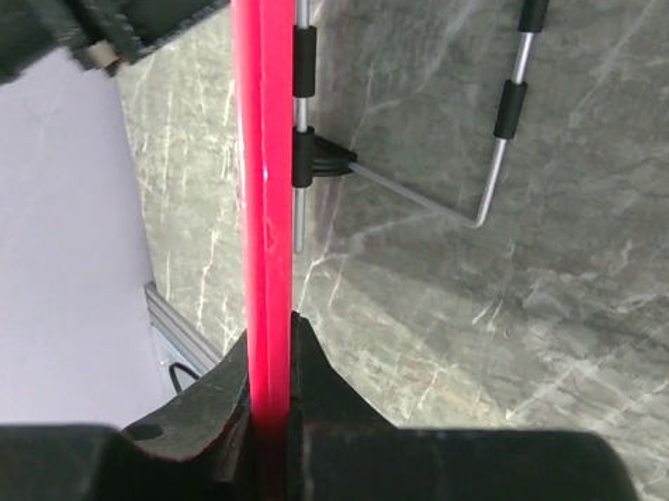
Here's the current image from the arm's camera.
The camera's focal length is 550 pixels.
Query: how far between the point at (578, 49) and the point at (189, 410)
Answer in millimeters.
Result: Roughly 227 millimetres
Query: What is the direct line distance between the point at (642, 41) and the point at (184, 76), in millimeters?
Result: Roughly 382 millimetres
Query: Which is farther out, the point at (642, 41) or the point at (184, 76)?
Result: The point at (184, 76)
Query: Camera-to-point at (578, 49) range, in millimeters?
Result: Roughly 237 millimetres
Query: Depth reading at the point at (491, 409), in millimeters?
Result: Roughly 351 millimetres
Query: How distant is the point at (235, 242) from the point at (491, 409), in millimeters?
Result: Roughly 289 millimetres
